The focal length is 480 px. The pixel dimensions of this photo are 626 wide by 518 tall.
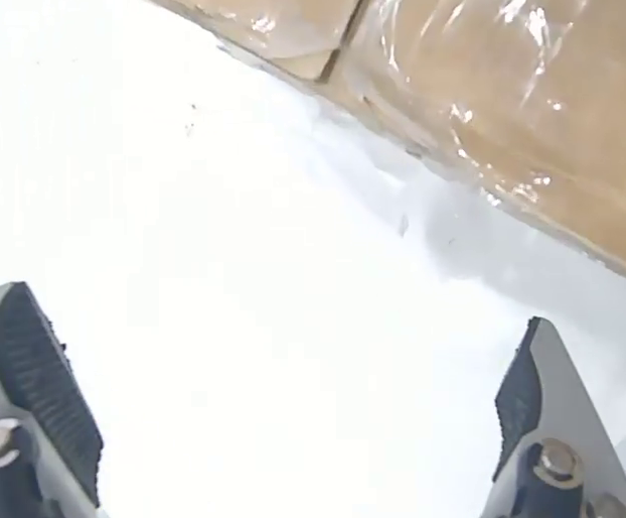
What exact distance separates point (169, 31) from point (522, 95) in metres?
0.32

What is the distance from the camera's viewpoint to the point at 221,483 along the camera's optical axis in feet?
1.25

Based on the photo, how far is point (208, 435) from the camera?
382 millimetres

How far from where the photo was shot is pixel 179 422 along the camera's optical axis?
1.304 ft

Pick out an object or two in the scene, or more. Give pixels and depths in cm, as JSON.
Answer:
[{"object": "box", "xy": [616, 15], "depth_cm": 7.6}]

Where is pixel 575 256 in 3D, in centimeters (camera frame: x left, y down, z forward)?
(-12.3, -0.1, 23.0)

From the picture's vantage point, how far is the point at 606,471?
0.287ft

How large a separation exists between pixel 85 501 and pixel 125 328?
35.8 centimetres

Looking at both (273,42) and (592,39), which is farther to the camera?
(273,42)

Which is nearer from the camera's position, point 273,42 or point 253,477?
point 273,42

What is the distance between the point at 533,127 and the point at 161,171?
1.055ft

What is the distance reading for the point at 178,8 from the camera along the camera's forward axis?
12.5cm

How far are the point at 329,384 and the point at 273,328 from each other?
0.180 feet

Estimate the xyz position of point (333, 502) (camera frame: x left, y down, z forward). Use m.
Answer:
(-0.015, 0.170, 0.324)

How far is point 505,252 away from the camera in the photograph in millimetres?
247

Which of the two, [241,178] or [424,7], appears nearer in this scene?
[424,7]

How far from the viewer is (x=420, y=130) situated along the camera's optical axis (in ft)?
0.31

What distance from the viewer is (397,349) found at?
11.20 inches
